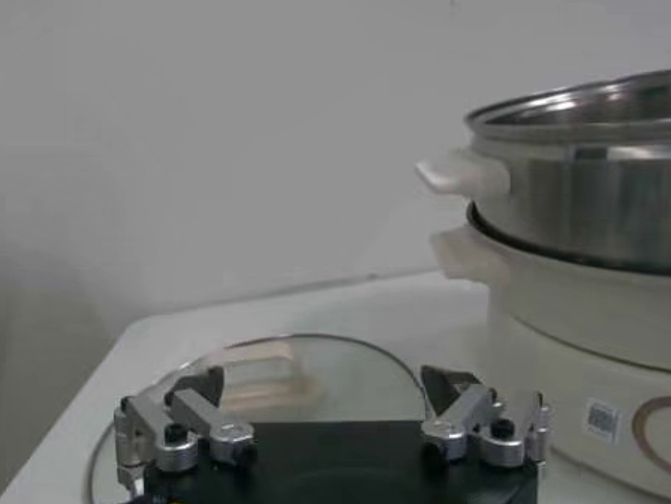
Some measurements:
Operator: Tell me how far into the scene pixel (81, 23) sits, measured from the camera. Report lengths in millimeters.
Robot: 560 millimeters
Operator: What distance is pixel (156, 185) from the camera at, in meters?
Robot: 0.628 meters
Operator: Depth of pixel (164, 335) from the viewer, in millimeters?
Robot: 605 millimeters
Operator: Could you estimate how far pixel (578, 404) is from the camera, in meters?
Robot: 0.304 meters
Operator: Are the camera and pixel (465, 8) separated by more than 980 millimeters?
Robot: no
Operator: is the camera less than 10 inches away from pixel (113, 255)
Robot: no
